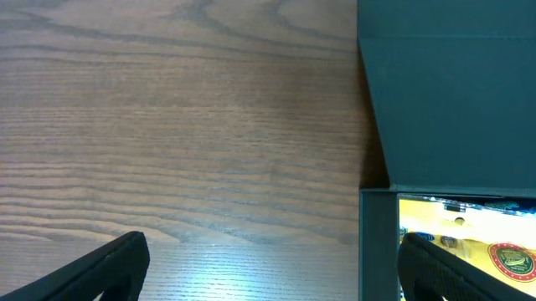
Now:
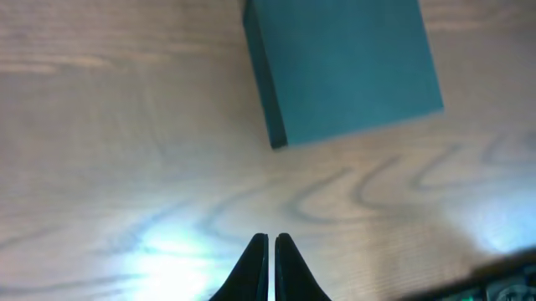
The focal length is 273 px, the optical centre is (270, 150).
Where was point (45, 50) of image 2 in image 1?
[116, 214]
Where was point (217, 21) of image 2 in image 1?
[315, 197]
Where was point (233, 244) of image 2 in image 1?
out of view
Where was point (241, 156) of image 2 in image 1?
out of view
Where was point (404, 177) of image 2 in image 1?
out of view
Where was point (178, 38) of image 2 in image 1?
[262, 215]
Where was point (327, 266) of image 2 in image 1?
out of view
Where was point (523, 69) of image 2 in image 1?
out of view
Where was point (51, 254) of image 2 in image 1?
out of view
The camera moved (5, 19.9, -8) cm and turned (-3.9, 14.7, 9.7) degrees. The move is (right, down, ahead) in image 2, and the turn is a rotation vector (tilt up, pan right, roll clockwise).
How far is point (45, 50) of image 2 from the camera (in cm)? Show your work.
Same point in image 1: (116, 214)
Lens distortion: small
With the camera's turn undone = (116, 214) rotated by (3.9, -14.7, -9.7) degrees = (25, 242)
Shift in y = 242 - 50 = 192 px
Pixels from centre = 242 - 150 = 92 px
Depth = (focal length * move down - pixels from centre * move ahead) / shift = (273 * 19.9 - 92 * (-8)) / 192 = (5432.7 - (-736)) / 192 = 6168.7 / 192 = 32.1 cm
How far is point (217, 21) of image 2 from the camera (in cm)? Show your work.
Same point in image 1: (315, 197)
Lens distortion: small
With the camera's turn undone = (315, 197) rotated by (3.9, -14.7, -9.7) degrees = (250, 175)
Shift in y = 175 - 21 = 154 px
Pixels from centre = 175 - 150 = 25 px
Depth = (focal length * move down - pixels from centre * move ahead) / shift = (273 * 19.9 - 25 * (-8)) / 154 = (5432.7 - (-200)) / 154 = 5632.7 / 154 = 36.6 cm
